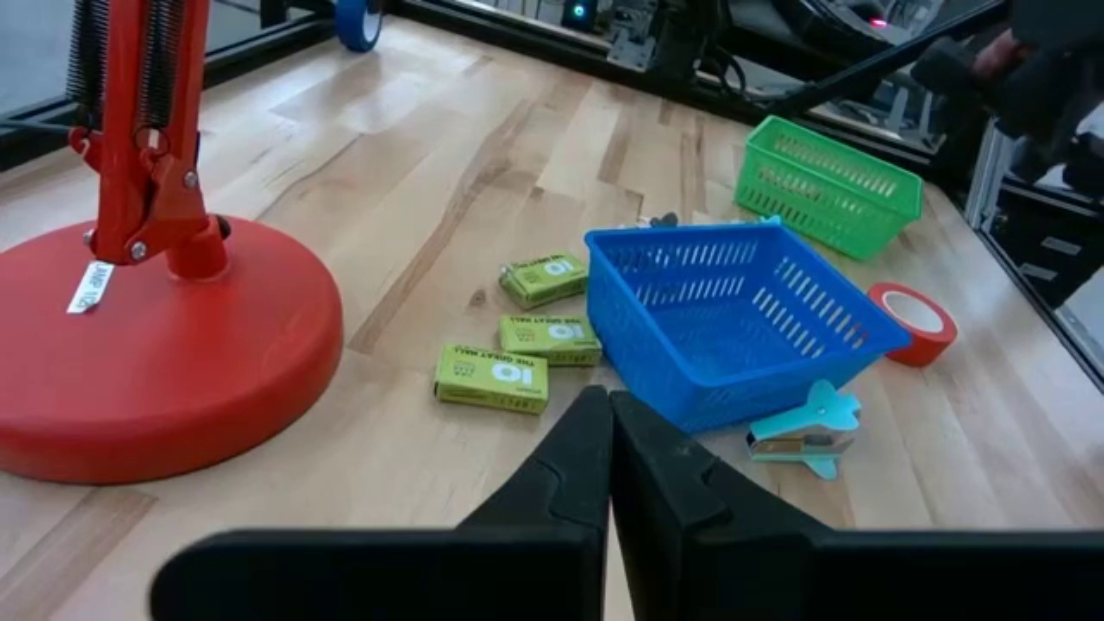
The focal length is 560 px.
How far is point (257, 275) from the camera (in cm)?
29.9
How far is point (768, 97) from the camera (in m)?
0.763
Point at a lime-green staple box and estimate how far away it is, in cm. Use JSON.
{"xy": [545, 278], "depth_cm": 36.8}
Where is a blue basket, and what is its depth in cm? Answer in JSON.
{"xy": [730, 319], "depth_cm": 40.1}
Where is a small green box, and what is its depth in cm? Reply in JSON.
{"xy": [485, 378], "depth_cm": 29.8}
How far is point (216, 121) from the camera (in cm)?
43.9
